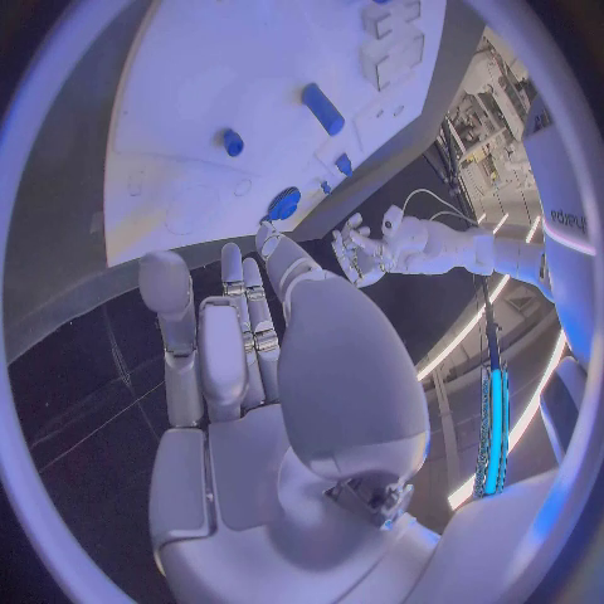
closer one? the point at x=390, y=302 / the point at x=169, y=219
Answer in JSON.
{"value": "point at x=169, y=219"}
Give me the depth of the point at x=257, y=185. Measure in inches. A rough figure will do. Answer in JSON.
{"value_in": 8}
Is the point at x=402, y=146 more in the foreground than the point at x=420, y=195? Answer in JSON.
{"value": true}
How far does the camera sit from the point at x=232, y=130? Measure in inches. A rough figure will do. Answer in JSON.
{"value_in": 4}
Camera distance of the point at x=376, y=228? Measure in inches. A rough figure will do. Answer in JSON.
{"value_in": 26}
